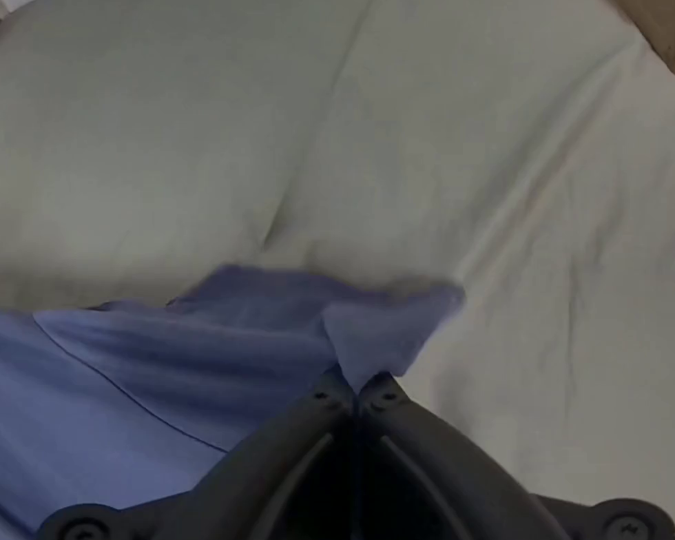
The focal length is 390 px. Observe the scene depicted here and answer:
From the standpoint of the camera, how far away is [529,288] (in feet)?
0.768

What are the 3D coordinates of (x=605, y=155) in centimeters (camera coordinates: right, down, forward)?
(22.2, -8.8, 26.4)

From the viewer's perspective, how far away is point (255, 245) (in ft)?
0.891

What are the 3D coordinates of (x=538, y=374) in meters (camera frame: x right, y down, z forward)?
(0.119, 0.066, 0.213)

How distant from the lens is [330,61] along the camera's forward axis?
0.346 metres

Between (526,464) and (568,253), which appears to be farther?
(568,253)

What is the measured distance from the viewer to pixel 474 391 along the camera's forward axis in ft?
0.706

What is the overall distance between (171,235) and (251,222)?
66mm

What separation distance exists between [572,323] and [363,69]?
0.929 feet

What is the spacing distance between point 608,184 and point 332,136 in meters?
0.228

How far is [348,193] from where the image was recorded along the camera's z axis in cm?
28.0

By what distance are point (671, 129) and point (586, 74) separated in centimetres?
10.3

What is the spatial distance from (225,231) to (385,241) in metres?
0.116

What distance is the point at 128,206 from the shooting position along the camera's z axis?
0.303 meters

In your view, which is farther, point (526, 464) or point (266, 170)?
point (266, 170)

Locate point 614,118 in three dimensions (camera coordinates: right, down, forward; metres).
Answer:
(0.251, -0.128, 0.278)

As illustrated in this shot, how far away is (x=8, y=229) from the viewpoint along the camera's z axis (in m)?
0.317

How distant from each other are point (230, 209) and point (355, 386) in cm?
21.9

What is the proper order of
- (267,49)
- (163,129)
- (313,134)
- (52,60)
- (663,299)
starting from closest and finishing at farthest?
(663,299) → (313,134) → (163,129) → (267,49) → (52,60)

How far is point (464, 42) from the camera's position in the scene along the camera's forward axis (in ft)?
1.115

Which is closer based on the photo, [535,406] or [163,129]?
[535,406]

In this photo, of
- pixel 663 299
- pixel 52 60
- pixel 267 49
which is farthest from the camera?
pixel 52 60

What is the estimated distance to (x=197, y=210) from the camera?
0.956 ft
